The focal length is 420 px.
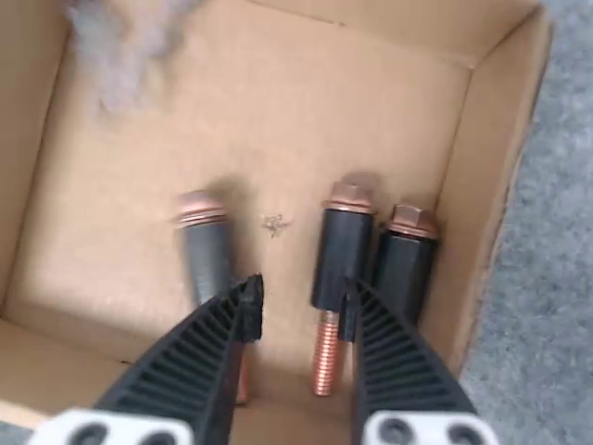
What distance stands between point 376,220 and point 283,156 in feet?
0.142

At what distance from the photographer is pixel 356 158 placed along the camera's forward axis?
0.160m

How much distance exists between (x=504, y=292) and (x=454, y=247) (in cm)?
3.9

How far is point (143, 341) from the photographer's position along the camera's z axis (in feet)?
0.524

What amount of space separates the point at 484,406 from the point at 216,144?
0.464 feet

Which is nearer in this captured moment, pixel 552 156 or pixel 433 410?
pixel 433 410

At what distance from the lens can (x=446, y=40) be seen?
0.148 meters

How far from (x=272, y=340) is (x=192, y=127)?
0.288ft

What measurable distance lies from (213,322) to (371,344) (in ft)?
0.132

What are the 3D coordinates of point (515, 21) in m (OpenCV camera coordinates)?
(0.064, -0.061, 0.127)

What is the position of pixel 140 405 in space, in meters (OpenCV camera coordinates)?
(-0.032, 0.035, 0.081)

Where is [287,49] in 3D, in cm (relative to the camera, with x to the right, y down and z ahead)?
(-0.7, -6.7, 16.2)

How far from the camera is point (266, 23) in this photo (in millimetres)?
162

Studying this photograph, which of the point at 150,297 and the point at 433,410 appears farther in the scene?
the point at 150,297

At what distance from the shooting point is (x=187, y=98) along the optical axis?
0.534ft

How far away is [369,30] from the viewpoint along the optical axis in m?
0.158

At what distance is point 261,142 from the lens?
0.162m

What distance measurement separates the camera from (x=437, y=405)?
0.268 ft

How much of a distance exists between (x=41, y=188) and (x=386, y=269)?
0.135m

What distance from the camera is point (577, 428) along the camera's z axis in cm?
15.5

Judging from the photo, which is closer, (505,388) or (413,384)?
(413,384)
